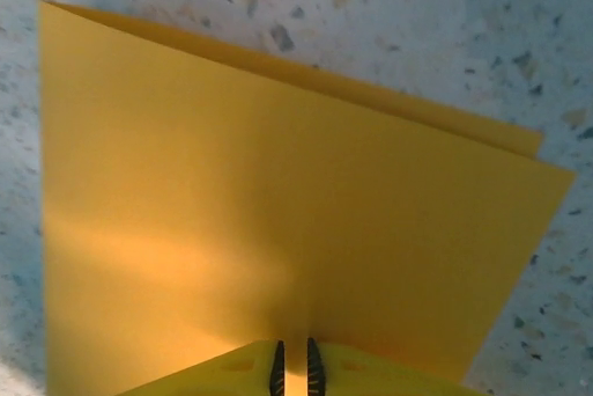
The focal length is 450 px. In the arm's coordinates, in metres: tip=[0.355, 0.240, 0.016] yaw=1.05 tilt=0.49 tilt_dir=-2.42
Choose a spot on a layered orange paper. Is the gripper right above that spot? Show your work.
Layered orange paper: pixel (239, 196)
Spot straight below the gripper: (301, 355)
Offset right in the image: about -0.013 m
Offset up in the image: about 0.034 m
Image right, in the arm's axes = (cos(yaw), sin(yaw)) = (cos(1.05), sin(1.05)) = (0.498, 0.867)
Image up, in the arm's axes = (-sin(yaw), cos(yaw)) = (-0.867, 0.498)
Move = offset right * image right + offset up * image up = -0.013 * (0.498, 0.867) + 0.034 * (-0.867, 0.498) = (-0.036, 0.006) m
Goal = tip + move = (0.355, 0.240) + (-0.036, 0.006) = (0.319, 0.246) m
Distance to move = sqrt((-0.036)^2 + 0.006^2) = 0.036 m
Lined up (within 0.02 m)? 0.036 >= 0.02, so no
